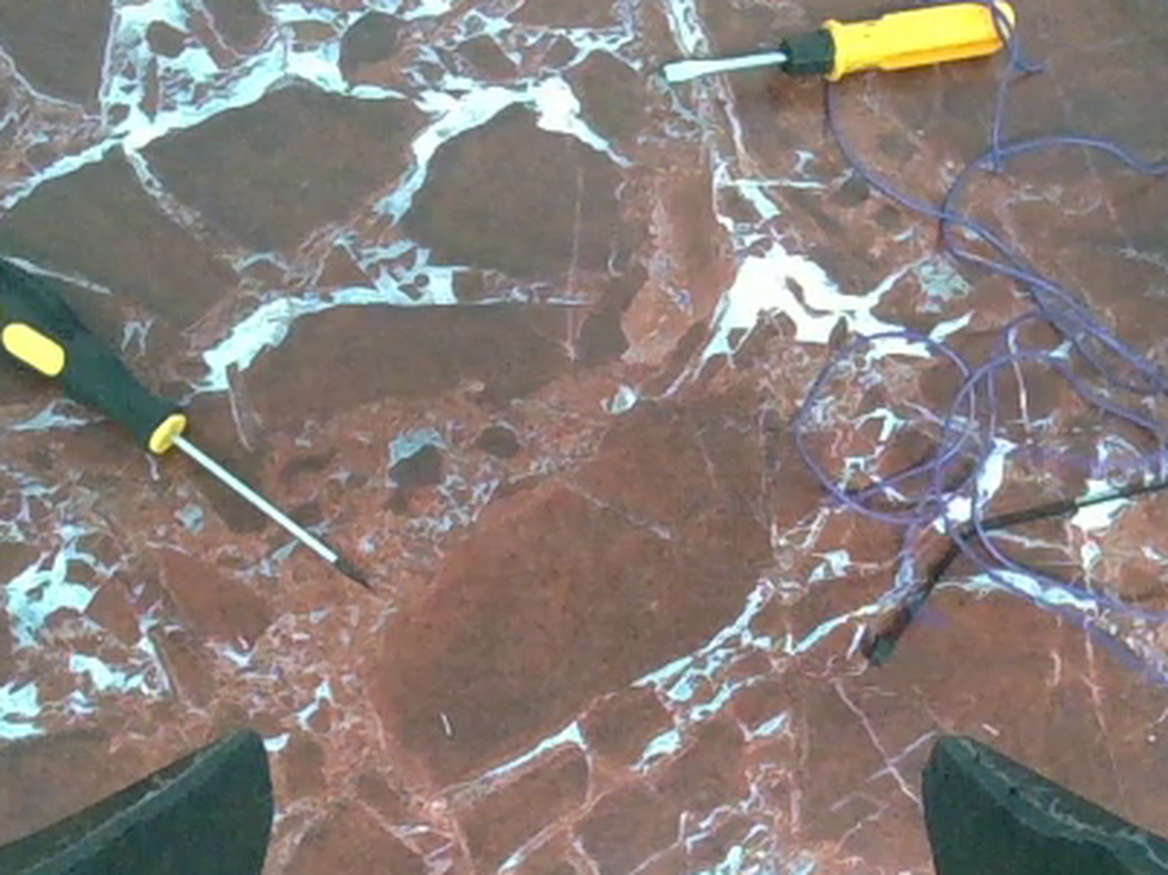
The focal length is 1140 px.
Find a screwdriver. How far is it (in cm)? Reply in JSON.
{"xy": [934, 33], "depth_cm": 39.4}
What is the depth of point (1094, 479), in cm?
38.8
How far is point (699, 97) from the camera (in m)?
0.39
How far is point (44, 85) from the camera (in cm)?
36.3
